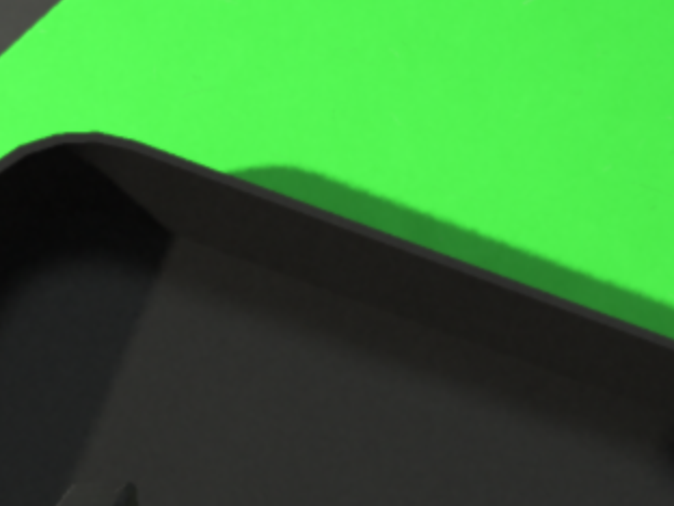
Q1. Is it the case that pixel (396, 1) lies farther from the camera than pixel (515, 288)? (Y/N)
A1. Y

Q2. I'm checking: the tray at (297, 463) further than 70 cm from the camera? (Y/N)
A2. N

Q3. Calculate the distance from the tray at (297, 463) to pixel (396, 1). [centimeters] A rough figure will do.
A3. I get 18 cm.

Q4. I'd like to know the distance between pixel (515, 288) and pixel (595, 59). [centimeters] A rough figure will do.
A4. The distance is about 15 cm.

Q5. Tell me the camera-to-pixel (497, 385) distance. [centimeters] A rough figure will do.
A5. Roughly 30 cm.

